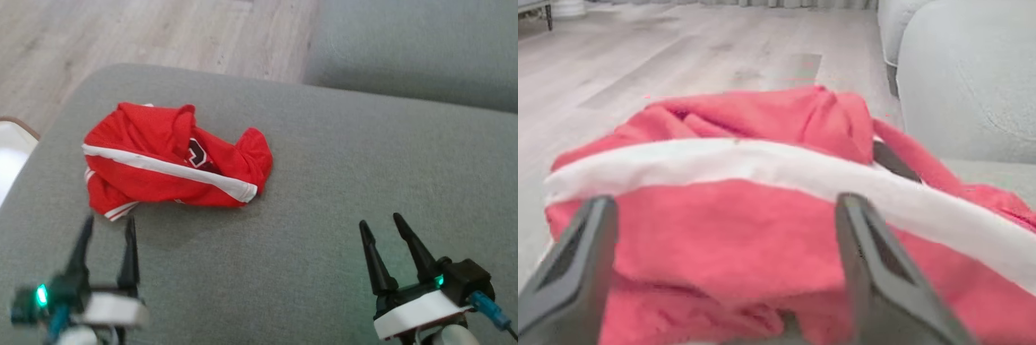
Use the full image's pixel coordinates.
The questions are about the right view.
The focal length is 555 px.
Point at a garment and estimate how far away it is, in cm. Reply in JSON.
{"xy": [792, 235], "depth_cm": 20.3}
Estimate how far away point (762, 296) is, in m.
0.198
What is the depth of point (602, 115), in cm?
169.6
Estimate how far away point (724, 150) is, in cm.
22.3
